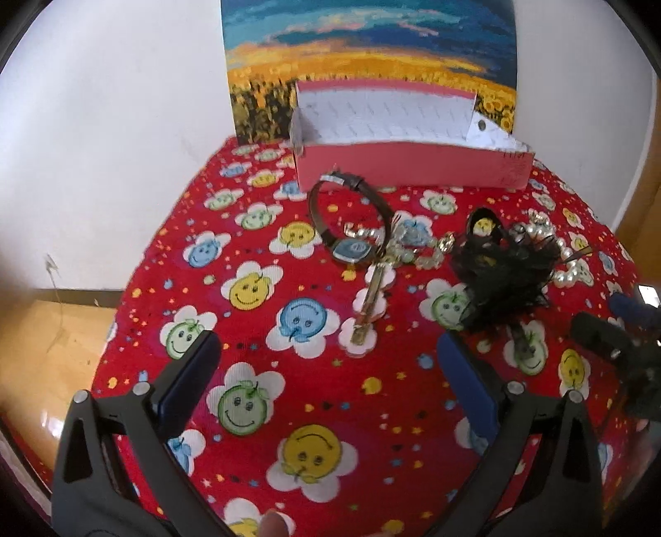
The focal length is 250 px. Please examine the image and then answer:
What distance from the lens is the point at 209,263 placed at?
17.4 cm

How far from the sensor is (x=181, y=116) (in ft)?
1.180

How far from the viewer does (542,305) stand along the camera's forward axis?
127mm

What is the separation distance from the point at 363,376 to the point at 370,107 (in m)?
0.342

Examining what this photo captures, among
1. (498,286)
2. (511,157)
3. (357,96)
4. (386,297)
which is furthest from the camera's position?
(357,96)

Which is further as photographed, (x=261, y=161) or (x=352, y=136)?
(x=352, y=136)

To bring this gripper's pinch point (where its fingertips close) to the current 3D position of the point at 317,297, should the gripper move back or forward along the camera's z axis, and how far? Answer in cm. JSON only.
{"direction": "forward", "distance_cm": 2.1}

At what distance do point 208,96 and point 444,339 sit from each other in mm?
485

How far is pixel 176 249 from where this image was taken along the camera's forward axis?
18.7cm

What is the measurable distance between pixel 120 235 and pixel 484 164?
0.815 metres

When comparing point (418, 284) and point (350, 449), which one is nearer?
point (350, 449)

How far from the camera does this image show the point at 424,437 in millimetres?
90

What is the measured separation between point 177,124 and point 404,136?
410 mm

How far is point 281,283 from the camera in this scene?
0.524 ft

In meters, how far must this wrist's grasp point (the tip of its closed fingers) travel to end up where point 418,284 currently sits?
0.065

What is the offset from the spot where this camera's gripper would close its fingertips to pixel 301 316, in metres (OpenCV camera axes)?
(-0.014, -0.005, 0.011)

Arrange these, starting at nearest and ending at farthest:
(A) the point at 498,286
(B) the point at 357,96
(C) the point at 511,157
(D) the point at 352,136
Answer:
(A) the point at 498,286, (C) the point at 511,157, (B) the point at 357,96, (D) the point at 352,136

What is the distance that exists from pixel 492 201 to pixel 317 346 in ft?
0.715

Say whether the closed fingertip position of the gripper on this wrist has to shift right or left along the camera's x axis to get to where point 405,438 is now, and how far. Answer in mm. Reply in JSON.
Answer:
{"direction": "right", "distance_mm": 36}

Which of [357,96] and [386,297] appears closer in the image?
[386,297]

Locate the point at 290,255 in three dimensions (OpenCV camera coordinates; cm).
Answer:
(-2.6, -0.6, 17.6)

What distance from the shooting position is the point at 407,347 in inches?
4.83

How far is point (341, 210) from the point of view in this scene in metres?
0.209

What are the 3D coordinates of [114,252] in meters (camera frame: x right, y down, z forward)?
(-0.658, -0.035, 0.579)

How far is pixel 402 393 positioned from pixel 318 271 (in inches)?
3.63

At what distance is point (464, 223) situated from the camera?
0.191 metres

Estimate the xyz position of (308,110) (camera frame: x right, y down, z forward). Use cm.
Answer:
(-2.5, -21.3, 30.7)
